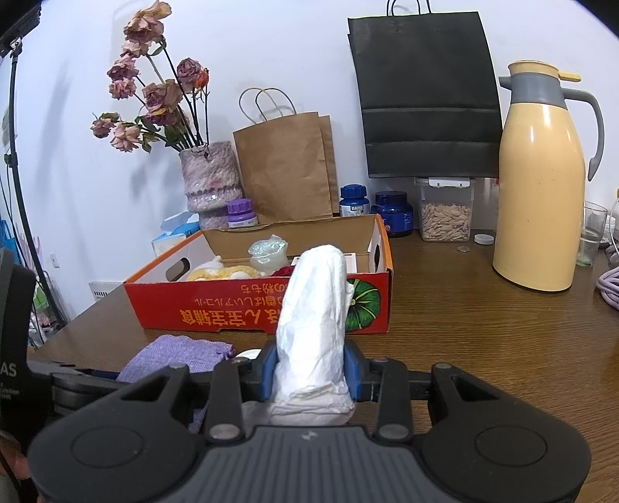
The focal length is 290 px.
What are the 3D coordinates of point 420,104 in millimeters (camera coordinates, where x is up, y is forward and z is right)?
(299, 401, 188)

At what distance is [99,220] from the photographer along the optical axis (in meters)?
0.873

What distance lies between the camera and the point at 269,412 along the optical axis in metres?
0.101

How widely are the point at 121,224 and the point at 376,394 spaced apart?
3.458 ft

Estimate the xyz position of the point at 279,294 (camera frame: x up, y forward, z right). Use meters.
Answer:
(-0.015, 0.280, -0.031)

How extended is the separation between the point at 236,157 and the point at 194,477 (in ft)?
2.229

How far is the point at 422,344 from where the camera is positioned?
26.2 centimetres

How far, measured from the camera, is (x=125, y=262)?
92.2 cm

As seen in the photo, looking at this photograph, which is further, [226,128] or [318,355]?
[226,128]

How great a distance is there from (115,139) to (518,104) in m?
0.723

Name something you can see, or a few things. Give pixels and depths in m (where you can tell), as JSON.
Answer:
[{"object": "yellow thermos", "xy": [542, 194], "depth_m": 0.256}, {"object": "clear glass", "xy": [590, 236]}, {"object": "flower vase", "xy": [210, 182], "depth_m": 0.563}]

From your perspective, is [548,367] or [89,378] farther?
[548,367]

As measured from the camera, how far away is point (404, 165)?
0.450 meters

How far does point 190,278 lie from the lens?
1.132ft

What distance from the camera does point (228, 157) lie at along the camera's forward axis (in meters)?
0.576

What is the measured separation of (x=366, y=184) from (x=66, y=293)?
166.7 centimetres

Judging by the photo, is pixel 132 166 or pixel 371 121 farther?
pixel 132 166

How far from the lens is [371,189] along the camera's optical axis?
0.597 m
